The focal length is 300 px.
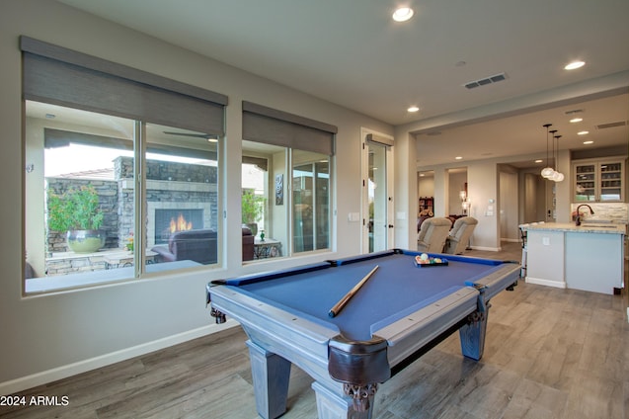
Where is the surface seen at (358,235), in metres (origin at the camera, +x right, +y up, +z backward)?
(0.66, -0.39, -4.48)

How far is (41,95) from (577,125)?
734cm

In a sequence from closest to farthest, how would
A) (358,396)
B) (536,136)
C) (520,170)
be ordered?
(358,396)
(536,136)
(520,170)

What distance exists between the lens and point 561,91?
352 cm

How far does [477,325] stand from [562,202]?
6.73 meters

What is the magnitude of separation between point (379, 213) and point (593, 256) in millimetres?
3060

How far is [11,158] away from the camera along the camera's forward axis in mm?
1965

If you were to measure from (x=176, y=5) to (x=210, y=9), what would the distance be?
0.24 m

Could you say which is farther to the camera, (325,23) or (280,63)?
(280,63)

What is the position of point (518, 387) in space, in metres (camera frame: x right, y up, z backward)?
(1.37, -1.19, -2.00)

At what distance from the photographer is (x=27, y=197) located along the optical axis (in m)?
2.10

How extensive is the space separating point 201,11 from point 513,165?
10439 millimetres

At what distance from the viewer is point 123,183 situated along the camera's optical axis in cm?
252

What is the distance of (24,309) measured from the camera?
2.00 m

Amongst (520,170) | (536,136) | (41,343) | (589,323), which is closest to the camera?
(41,343)

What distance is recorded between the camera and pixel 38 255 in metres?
2.16

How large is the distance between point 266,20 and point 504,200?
10.2 meters

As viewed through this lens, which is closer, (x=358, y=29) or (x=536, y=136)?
(x=358, y=29)

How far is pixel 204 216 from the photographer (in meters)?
2.98

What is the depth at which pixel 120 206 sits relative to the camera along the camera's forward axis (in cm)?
250

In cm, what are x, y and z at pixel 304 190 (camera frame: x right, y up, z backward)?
(-13, 26, -400)

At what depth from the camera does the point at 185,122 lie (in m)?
2.76

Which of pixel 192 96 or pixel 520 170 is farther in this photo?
pixel 520 170
